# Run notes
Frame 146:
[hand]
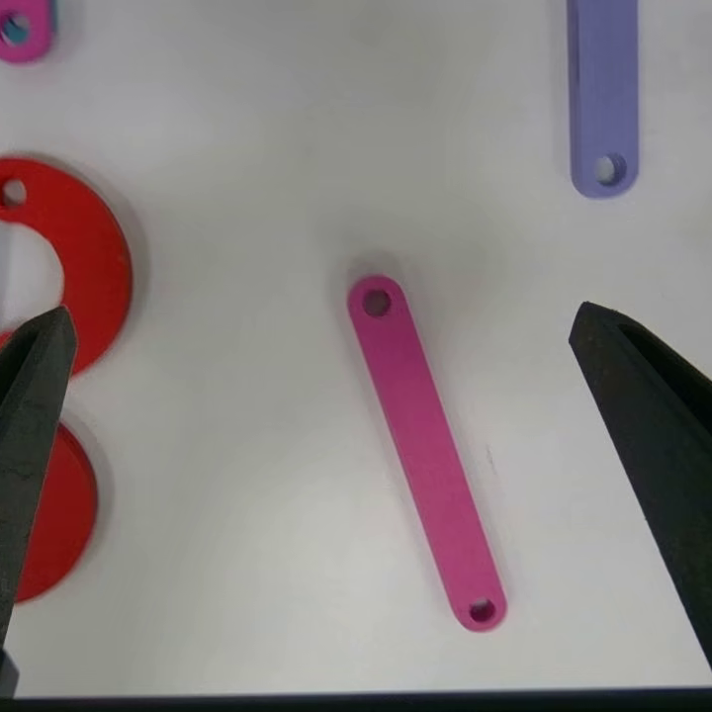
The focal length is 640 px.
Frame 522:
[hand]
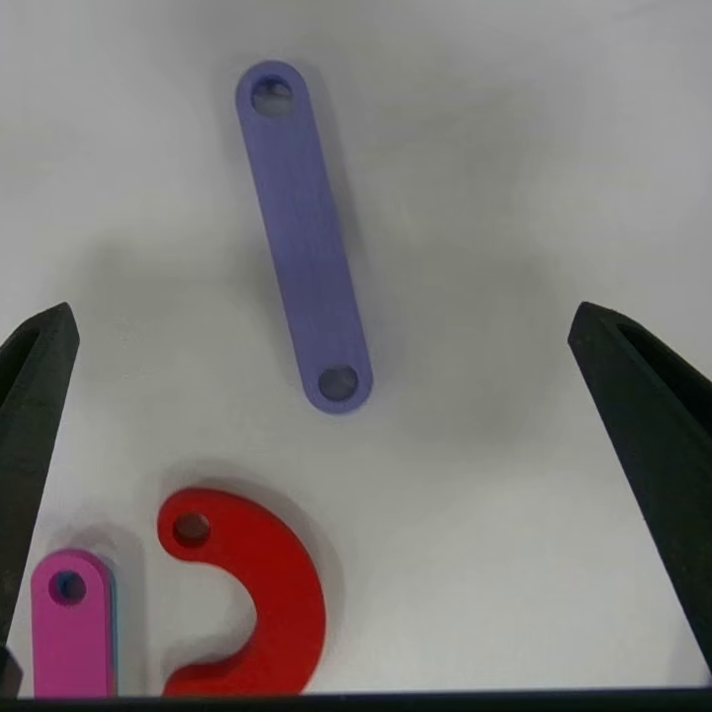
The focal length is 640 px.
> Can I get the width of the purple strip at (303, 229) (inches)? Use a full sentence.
A gripper closing on the purple strip at (303, 229) needs an opening of about 0.7 inches.
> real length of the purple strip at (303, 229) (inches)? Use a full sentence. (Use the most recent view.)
Along its longest axis, the purple strip at (303, 229) measures 3.5 inches.
